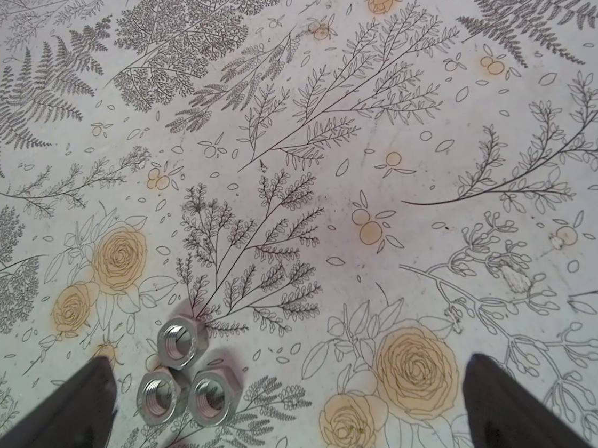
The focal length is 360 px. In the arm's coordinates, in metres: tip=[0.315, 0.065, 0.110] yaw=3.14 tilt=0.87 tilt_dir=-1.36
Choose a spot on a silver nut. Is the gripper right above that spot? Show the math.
Silver nut: at (183, 342)
Spot straight below the gripper: (336, 354)
Error right in the image: about -0.085 m
Error up in the image: about 0.005 m
Image right, in the arm's axes = (cos(yaw), sin(yaw)) = (cos(3.14), sin(3.14)) = (-1.000, 0.002)
Image up, in the arm's axes = (-sin(yaw), cos(yaw)) = (-0.002, -1.000)
Move = error right * image right + error up * image up = -0.085 * (-1.000, 0.002) + 0.005 * (-0.002, -1.000) = (0.085, -0.005) m
Goal = tip + move = (0.315, 0.065) + (0.085, -0.005) = (0.400, 0.060) m
Length of the move = sqrt(0.085^2 + (-0.005)^2) = 0.085 m
Lined up (within 0.02 m)? 0.085 >= 0.02, so no
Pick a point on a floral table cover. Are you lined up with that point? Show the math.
Floral table cover: at (379, 113)
Spot straight below the gripper: (336, 354)
Error right in the image: about 0.032 m
Error up in the image: about 0.128 m
Image right, in the arm's axes = (cos(yaw), sin(yaw)) = (cos(3.14), sin(3.14)) = (-1.000, 0.002)
Image up, in the arm's axes = (-sin(yaw), cos(yaw)) = (-0.002, -1.000)
Move = error right * image right + error up * image up = 0.032 * (-1.000, 0.002) + 0.128 * (-0.002, -1.000) = (-0.032, -0.128) m
Goal = tip + move = (0.315, 0.065) + (-0.032, -0.128) = (0.283, -0.063) m
Length of the move = sqrt((-0.032)^2 + (-0.128)^2) = 0.132 m
Lined up (within 0.02 m)? 0.132 >= 0.02, so no
